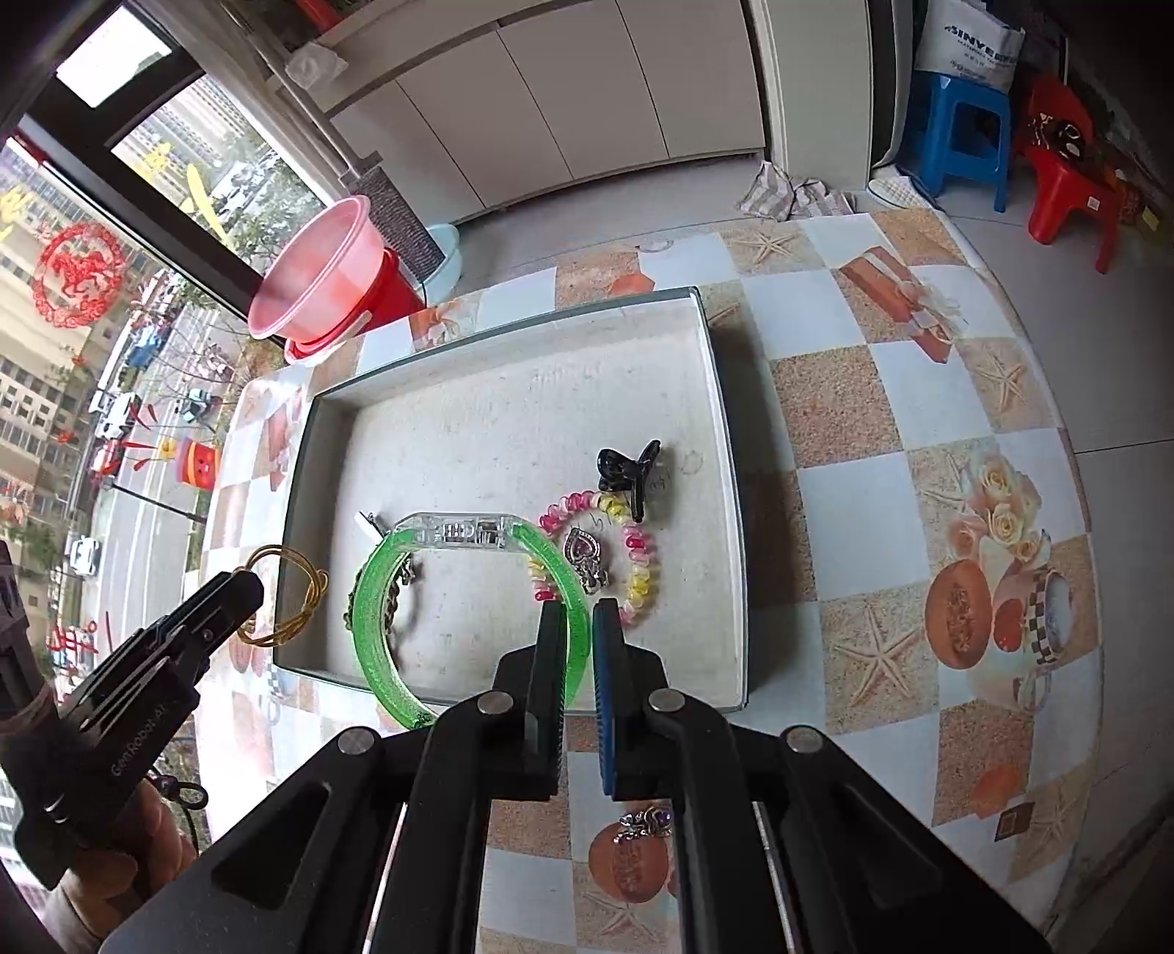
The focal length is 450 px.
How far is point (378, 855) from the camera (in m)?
0.05
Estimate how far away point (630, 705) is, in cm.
7.7
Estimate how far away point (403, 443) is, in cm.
29.9
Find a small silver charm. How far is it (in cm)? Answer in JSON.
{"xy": [580, 548], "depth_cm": 22.6}
